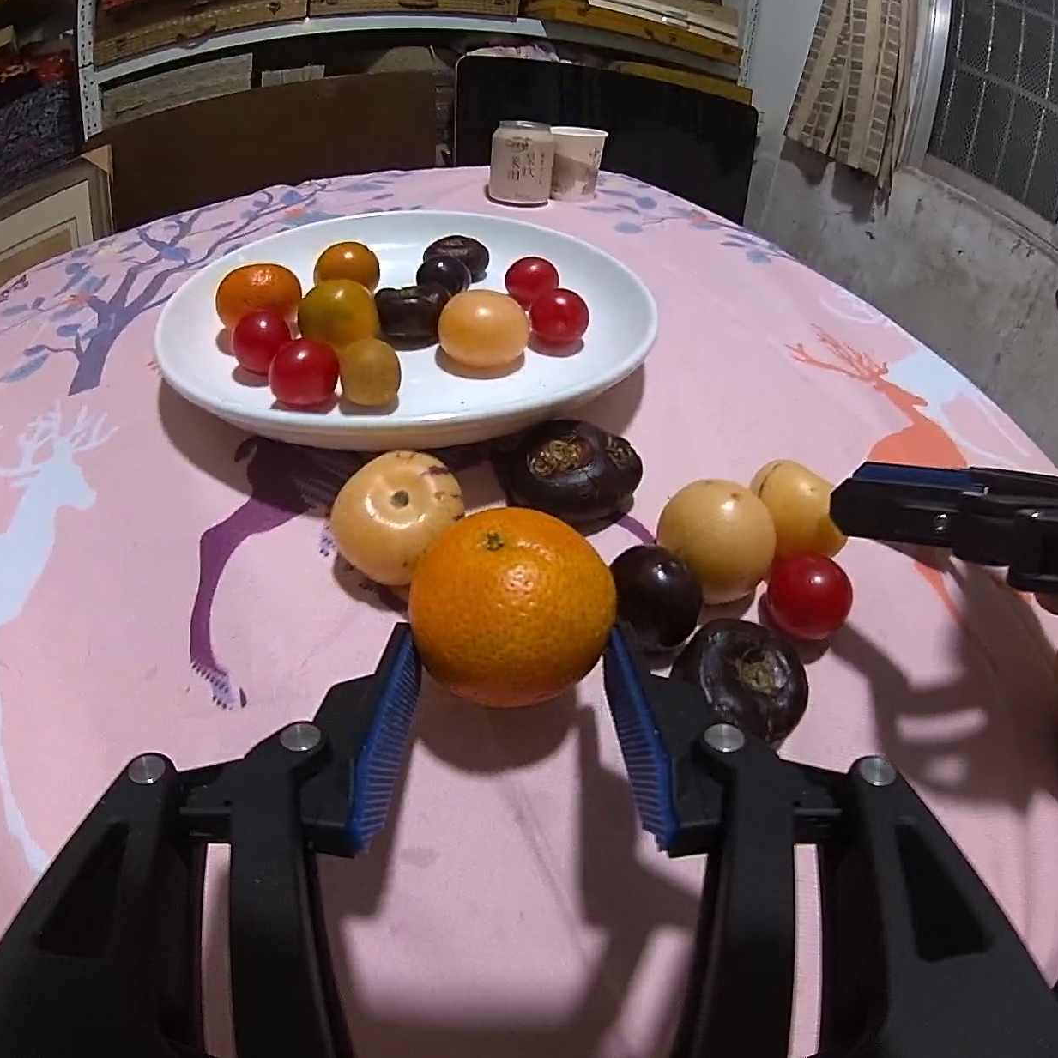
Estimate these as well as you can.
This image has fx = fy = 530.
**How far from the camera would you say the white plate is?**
27.4 cm

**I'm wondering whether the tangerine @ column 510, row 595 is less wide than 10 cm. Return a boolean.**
true

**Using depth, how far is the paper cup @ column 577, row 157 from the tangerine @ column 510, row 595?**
54.6 cm

